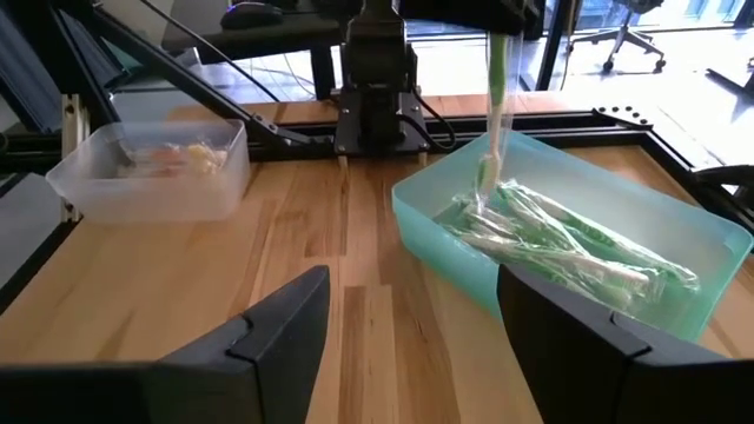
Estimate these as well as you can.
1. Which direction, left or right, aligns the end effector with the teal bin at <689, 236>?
right
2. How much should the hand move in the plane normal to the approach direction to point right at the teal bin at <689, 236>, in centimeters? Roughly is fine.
right by 26, then down by 8
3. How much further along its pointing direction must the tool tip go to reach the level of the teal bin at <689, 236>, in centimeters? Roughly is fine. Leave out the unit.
22
